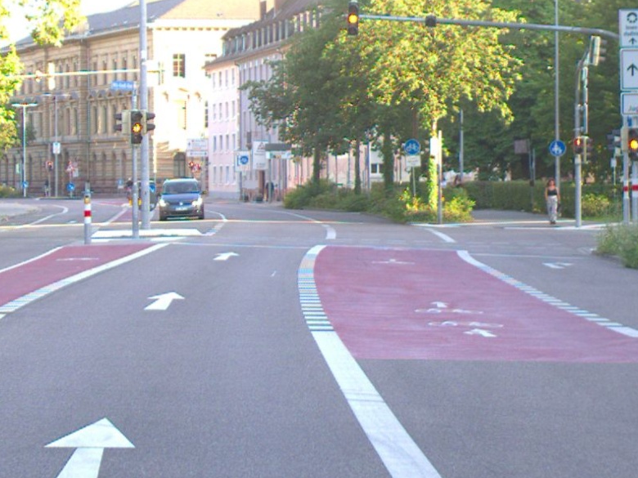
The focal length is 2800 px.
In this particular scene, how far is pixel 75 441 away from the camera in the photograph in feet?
51.0

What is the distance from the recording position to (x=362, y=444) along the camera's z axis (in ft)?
51.0

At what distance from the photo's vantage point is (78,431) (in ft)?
53.1

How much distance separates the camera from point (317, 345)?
980 inches

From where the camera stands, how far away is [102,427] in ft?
53.7
